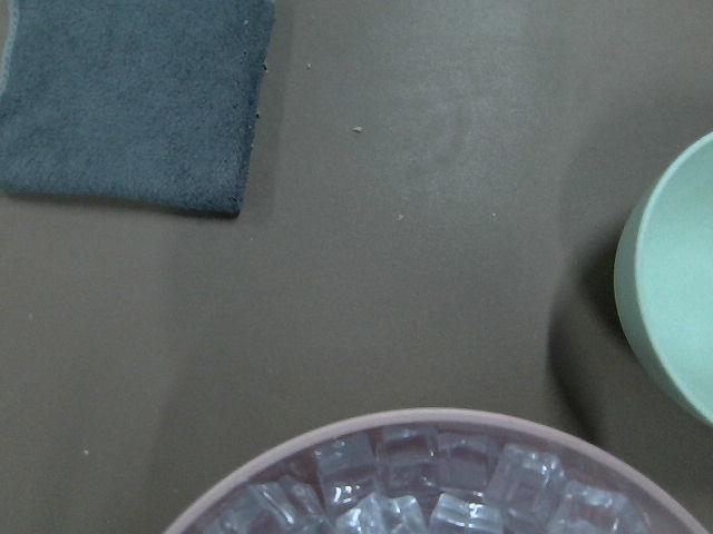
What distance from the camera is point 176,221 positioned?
25.2cm

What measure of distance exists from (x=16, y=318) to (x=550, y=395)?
256 mm

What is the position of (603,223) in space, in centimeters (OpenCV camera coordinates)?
(12.3, -2.1, 25.8)

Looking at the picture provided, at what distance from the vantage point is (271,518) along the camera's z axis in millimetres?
174

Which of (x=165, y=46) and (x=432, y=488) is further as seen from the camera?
(x=165, y=46)

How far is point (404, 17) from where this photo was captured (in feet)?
0.89

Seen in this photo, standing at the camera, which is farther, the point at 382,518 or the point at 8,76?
the point at 8,76

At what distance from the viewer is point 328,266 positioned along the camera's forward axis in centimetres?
25.1

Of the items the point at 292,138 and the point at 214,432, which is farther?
the point at 292,138

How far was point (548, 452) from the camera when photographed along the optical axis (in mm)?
168

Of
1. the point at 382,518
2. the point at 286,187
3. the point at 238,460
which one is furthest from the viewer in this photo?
the point at 286,187

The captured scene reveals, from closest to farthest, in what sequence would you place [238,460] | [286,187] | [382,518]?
[382,518]
[238,460]
[286,187]

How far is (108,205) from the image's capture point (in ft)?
0.83

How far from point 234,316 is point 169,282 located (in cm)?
3.6

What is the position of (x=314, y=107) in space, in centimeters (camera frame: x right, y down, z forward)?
(-2.2, -8.1, 26.3)

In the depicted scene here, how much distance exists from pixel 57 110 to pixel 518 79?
230 millimetres

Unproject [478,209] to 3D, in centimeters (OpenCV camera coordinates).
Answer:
(6.0, -2.8, 25.7)

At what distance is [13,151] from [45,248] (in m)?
0.05

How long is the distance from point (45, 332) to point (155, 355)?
0.176 feet

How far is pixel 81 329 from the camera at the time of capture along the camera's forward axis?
243 millimetres

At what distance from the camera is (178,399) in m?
0.24

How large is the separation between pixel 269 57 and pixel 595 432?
0.805 ft

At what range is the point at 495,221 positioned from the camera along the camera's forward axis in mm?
256
